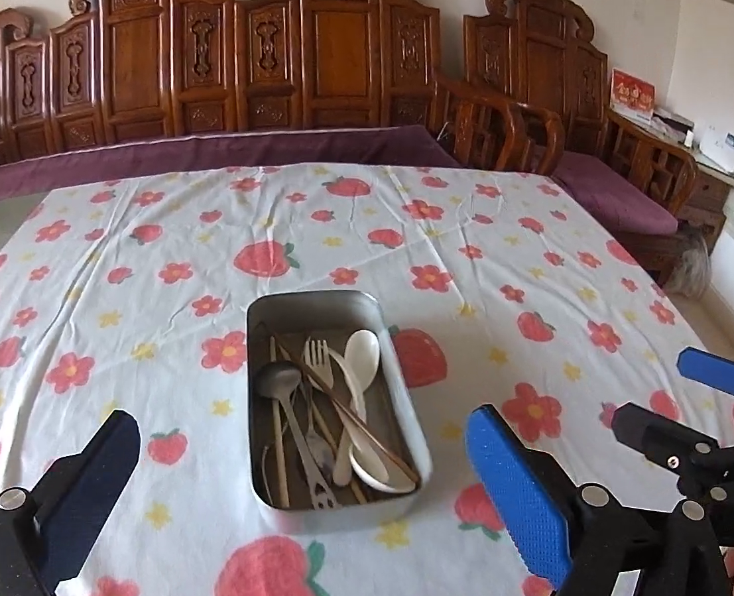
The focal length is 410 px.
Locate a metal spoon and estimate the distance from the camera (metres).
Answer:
[280, 378], 0.345 metres

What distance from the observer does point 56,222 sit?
53.7 cm

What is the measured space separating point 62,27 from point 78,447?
1499 millimetres

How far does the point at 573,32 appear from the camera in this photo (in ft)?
4.109

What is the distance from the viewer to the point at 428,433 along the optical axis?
34.1 centimetres

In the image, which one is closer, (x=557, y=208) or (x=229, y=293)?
(x=229, y=293)

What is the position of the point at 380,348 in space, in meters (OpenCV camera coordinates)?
(0.013, 0.047, 0.383)

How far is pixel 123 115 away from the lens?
1.118m

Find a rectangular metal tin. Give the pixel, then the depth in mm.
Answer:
(262, 324), 381 mm

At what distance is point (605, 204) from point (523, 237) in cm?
61.8

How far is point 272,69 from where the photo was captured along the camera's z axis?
45.95 inches

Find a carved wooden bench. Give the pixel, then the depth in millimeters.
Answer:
[239, 65], 1133 millimeters

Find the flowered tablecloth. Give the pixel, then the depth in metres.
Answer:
[172,271], 0.468 metres

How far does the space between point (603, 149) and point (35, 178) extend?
2.128m

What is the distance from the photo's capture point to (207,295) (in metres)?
0.443

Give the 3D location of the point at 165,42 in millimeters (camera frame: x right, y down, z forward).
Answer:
(-634, -861, 1039)

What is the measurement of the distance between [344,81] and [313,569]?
1352 mm

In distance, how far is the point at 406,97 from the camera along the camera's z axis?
129.5 centimetres

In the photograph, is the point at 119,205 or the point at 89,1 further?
the point at 89,1

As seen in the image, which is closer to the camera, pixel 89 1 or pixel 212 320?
pixel 212 320

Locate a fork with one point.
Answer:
[318, 357]

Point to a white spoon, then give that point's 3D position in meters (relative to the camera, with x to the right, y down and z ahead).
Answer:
[363, 357], at (-0.003, 0.056, 0.379)

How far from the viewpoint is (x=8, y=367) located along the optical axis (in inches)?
12.29
